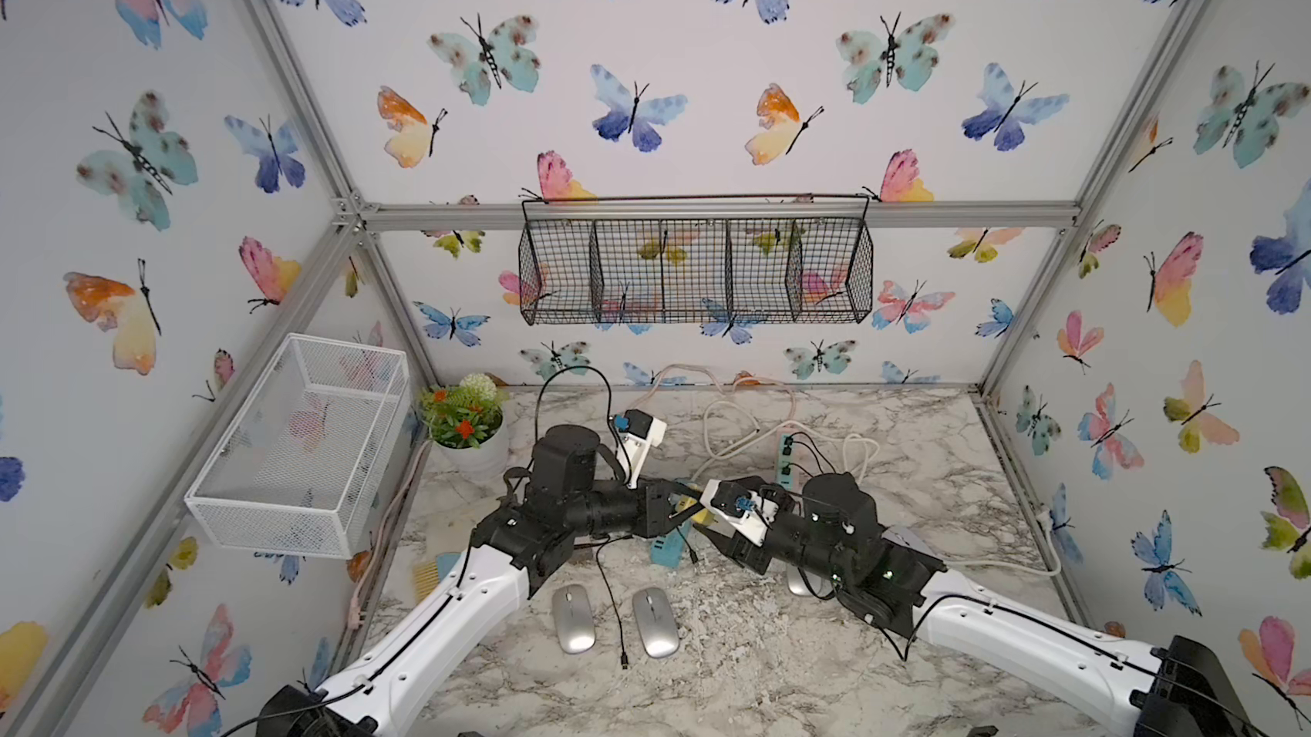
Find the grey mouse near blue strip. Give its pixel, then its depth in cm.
(657, 625), 88.9 cm
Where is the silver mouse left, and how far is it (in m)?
(572, 606), 0.909 m
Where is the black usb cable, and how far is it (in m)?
(625, 662), 0.870 m
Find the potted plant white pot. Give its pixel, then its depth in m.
(455, 460), 1.025 m
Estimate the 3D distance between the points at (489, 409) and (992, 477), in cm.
93.2
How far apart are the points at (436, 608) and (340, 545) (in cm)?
24.9
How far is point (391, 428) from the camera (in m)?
0.749
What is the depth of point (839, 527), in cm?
57.7
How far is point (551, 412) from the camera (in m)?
1.204
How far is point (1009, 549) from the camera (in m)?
0.995
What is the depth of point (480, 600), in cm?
50.5
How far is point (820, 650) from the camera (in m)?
0.887
